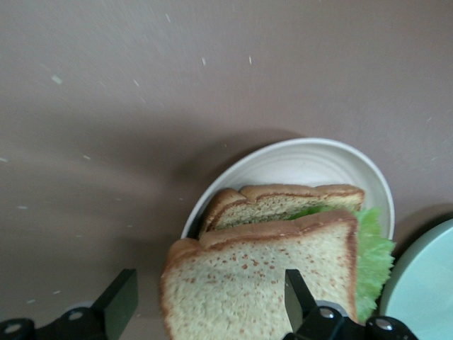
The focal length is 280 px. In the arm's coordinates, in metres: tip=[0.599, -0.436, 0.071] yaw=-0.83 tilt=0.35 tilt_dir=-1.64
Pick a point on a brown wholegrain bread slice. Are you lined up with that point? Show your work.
Brown wholegrain bread slice: pixel (222, 280)
Spot straight below the gripper: (204, 250)
Offset right in the picture ≈ 0.011 m
Offset up in the picture ≈ -0.022 m
Picture right, in the arm's axes = (cos(yaw), sin(yaw)) = (cos(-0.83), sin(-0.83)) = (0.675, -0.738)
Picture up, in the arm's axes = (-sin(yaw), cos(yaw)) = (0.738, 0.675)
Move = offset right · picture right + offset up · picture up = 0.011 · (0.675, -0.738) + (-0.022) · (0.738, 0.675) = (-0.009, -0.023) m
New position = tip + move = (0.599, -0.436) + (-0.009, -0.023) = (0.590, -0.459) m
Length of the move = √((-0.009)² + (-0.023)²) = 0.025 m
Lined up (within 0.02 m)? 0.025 ≥ 0.02, so no
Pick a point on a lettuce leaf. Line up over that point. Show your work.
Lettuce leaf: pixel (375, 260)
Spot straight below the gripper: (204, 250)
Offset right in the picture ≈ 0.153 m
Offset up in the picture ≈ -0.043 m
Picture right, in the arm's axes = (cos(yaw), sin(yaw)) = (cos(-0.83), sin(-0.83)) = (0.675, -0.738)
Picture up, in the arm's axes = (-sin(yaw), cos(yaw)) = (0.738, 0.675)
Move = offset right · picture right + offset up · picture up = 0.153 · (0.675, -0.738) + (-0.043) · (0.738, 0.675) = (0.072, -0.142) m
New position = tip + move = (0.599, -0.436) + (0.072, -0.142) = (0.671, -0.578) m
Length of the move = √(0.072² + (-0.142)²) = 0.159 m
Lined up before moving (within 0.02 m)? 0.159 ≥ 0.02, so no
